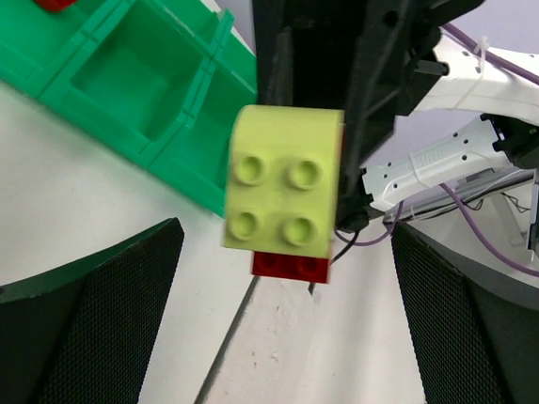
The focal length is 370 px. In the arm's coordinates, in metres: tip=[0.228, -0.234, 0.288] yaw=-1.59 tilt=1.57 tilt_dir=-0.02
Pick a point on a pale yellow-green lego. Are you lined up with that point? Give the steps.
Pale yellow-green lego: pixel (285, 147)
Going straight down, the gripper lands at: (28, 347)
Error right in the image ~ -0.037 m, after correcting for the viewing angle (in raw pixels, the point is right of the landing spot)
Error up in the image ~ -0.006 m, after correcting for the viewing angle (in raw pixels, the point is above the landing spot)
Image right, in the arm's axes = (cos(yaw), sin(yaw)) = (cos(-1.59), sin(-1.59)) = (-0.019, -1.000)
Image up, in the arm's axes = (-sin(yaw), cos(yaw)) = (1.000, -0.019)
Move = error right * image right + error up * image up = -0.037 * (-0.019, -1.000) + (-0.006) * (1.000, -0.019) = (-0.005, 0.037) m
New position = tip + move = (0.228, -0.234) + (-0.005, 0.037) = (0.223, -0.197) m
Distance to move = sqrt((-0.005)**2 + 0.037**2) = 0.037 m
Lined up (within 0.02 m)? 0.037 >= 0.02, so no
